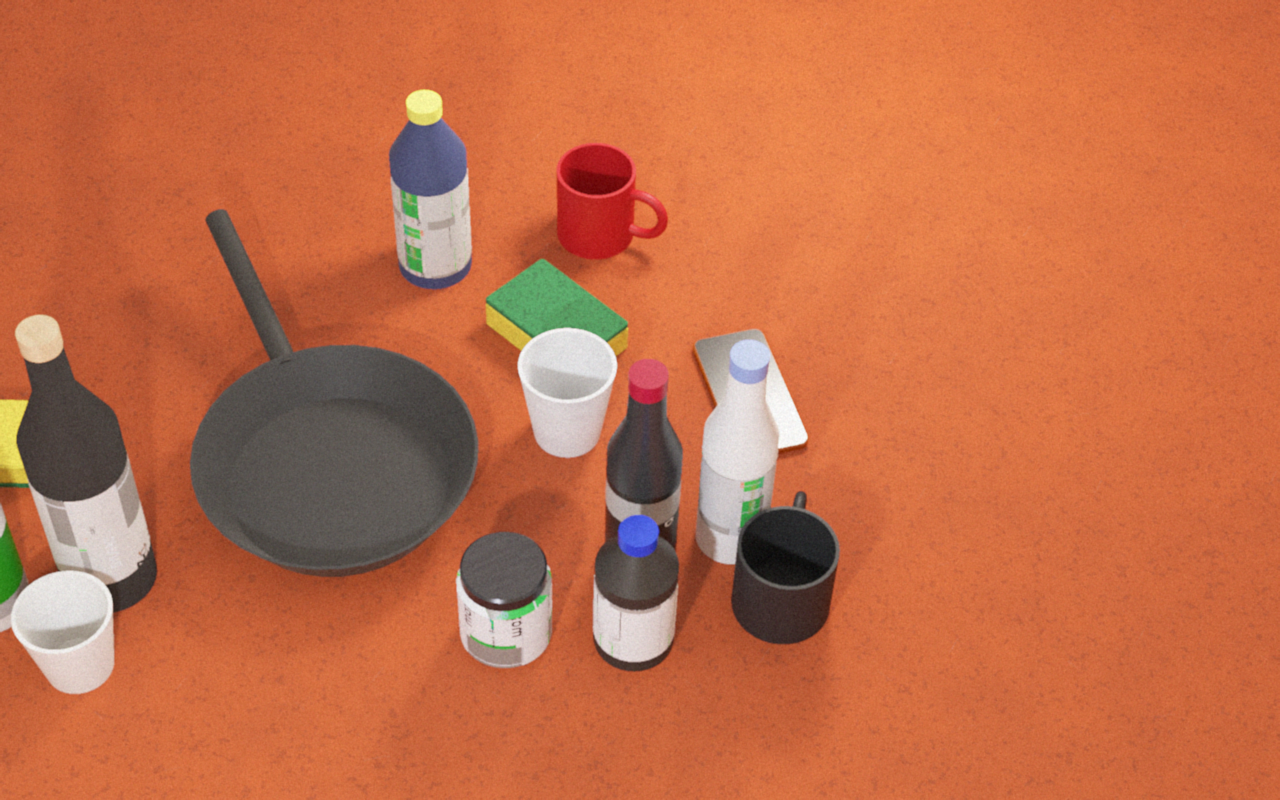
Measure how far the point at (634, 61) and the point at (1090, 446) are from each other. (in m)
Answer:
roughly 0.64 meters
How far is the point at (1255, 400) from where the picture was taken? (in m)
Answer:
Close to 1.82 meters.
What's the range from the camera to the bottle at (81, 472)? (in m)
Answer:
Depth: 1.50 meters.
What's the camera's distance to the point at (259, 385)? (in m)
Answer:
Looks like 1.75 meters.
